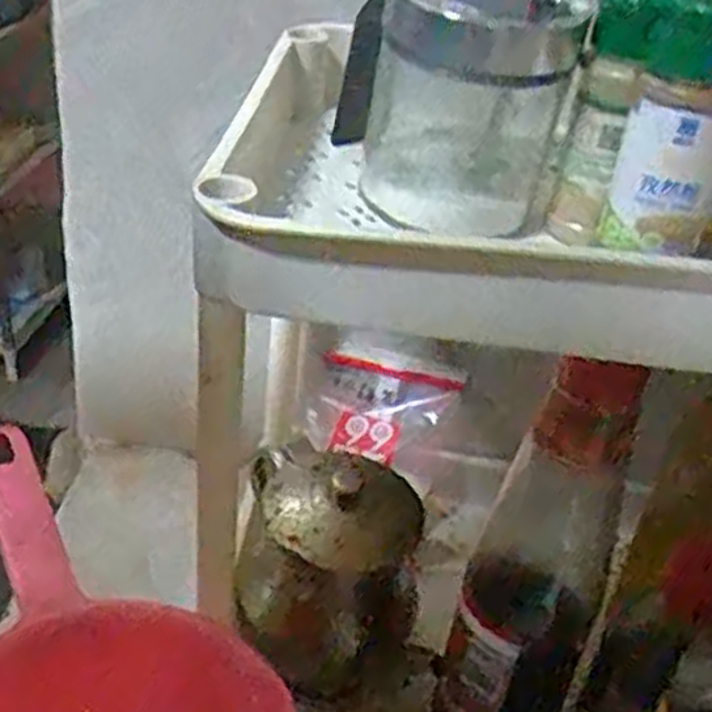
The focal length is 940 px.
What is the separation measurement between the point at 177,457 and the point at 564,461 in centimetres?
31.5

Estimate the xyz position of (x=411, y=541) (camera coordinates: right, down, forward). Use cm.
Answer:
(2.8, 9.3, 47.2)

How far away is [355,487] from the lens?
1.568 ft

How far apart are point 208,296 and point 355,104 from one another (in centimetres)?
13.7

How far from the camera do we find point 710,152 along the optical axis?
0.333 m

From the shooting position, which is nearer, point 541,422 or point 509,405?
point 541,422

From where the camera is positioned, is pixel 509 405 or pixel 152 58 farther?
pixel 509 405

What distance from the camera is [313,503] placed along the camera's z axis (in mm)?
473

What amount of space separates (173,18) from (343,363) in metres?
0.233

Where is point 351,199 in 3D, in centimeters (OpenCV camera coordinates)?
(-0.2, -6.9, 41.6)

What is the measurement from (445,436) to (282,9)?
284mm

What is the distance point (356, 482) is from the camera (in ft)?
1.574

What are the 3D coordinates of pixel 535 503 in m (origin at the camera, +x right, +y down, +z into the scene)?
(0.087, 0.071, 0.460)

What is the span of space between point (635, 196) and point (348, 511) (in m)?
0.206

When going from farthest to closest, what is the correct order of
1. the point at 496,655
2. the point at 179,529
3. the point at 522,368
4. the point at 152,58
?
the point at 179,529 → the point at 522,368 → the point at 152,58 → the point at 496,655

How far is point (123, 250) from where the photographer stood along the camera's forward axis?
57.8cm

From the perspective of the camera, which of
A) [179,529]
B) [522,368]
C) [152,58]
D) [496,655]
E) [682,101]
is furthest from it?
[179,529]

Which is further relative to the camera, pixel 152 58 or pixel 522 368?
pixel 522 368

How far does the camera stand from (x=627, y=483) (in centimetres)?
40.5

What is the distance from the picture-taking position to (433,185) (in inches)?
16.22

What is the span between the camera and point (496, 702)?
1.504ft

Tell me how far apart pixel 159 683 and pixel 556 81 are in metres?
0.312

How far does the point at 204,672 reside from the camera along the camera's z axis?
1.358ft
